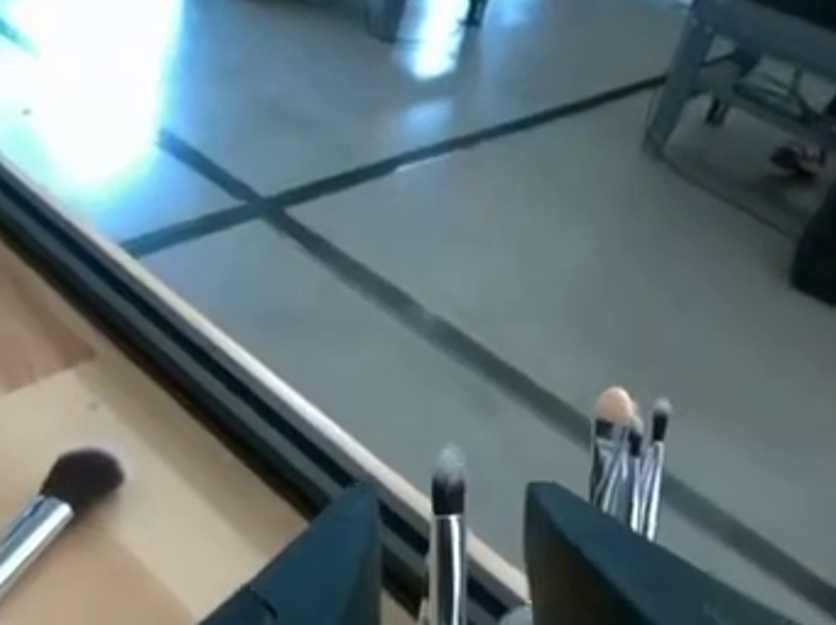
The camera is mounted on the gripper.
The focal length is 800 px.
[request] Say how far the tool tip is from the far-edge brush at [447, 545]. Answer in millimetres. Just the number.
[reply] 30
